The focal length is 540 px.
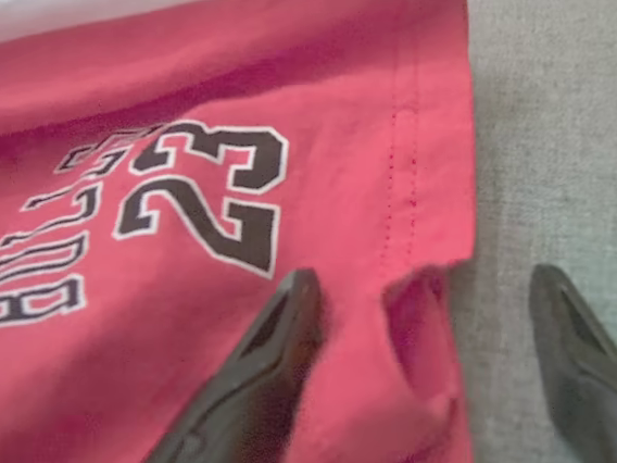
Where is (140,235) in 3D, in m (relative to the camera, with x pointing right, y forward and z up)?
(-0.029, 0.102, -0.001)

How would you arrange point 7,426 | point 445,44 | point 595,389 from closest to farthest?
point 595,389
point 7,426
point 445,44

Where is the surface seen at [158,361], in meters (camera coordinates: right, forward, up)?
(-0.025, 0.097, -0.022)

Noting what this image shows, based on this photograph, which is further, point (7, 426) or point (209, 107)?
point (209, 107)

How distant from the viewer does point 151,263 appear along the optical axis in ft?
0.322

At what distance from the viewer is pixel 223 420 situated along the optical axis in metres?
0.076

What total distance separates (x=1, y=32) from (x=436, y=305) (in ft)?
0.396

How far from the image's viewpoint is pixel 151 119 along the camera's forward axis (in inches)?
5.55

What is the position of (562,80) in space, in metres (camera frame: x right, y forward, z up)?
(0.067, 0.133, 0.040)

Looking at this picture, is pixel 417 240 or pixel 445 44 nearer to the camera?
pixel 417 240

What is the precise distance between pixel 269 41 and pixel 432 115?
0.144 ft

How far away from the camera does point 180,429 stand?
7.5cm

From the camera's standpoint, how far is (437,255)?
0.098 m

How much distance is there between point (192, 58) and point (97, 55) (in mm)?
23

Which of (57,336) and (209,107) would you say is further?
(209,107)

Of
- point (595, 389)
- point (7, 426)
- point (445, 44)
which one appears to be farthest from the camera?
point (445, 44)

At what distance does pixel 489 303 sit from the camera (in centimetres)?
9.7

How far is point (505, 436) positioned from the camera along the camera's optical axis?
0.267 feet

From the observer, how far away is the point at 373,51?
0.434 feet

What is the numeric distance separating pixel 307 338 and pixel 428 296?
0.023 m

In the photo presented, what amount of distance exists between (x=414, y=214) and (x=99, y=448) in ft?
0.221

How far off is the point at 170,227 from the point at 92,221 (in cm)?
1.9

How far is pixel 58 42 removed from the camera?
0.461 feet
